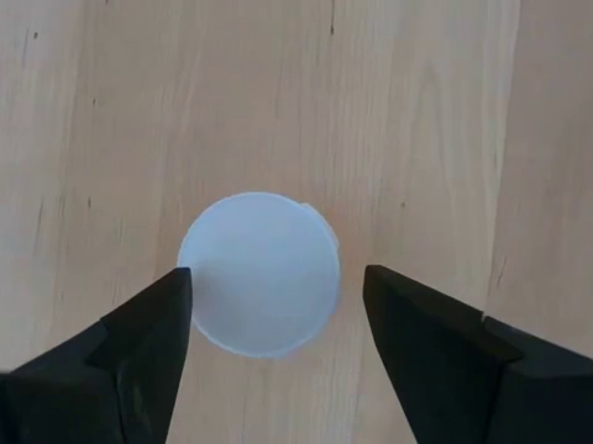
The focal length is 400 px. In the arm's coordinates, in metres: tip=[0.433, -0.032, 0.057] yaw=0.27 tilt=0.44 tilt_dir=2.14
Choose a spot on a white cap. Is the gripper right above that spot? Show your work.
White cap: at (260, 246)
Going straight down, the gripper lands at: (286, 288)
Error right in the picture ≈ -0.007 m
Error up in the picture ≈ 0.012 m
Picture right, in the arm's axes = (cos(yaw), sin(yaw)) = (cos(0.27), sin(0.27)) = (0.964, 0.267)
Picture up, in the arm's axes = (-sin(yaw), cos(yaw)) = (-0.267, 0.964)
Move = error right × picture right + error up × picture up = -0.007 × (0.964, 0.267) + 0.012 × (-0.267, 0.964) = (-0.010, 0.010) m
New position = tip + move = (0.433, -0.032) + (-0.010, 0.010) = (0.423, -0.022) m
Length of the move = √((-0.010)² + 0.010²) = 0.014 m
Lined up (within 0.02 m)? 0.014 < 0.02, so yes
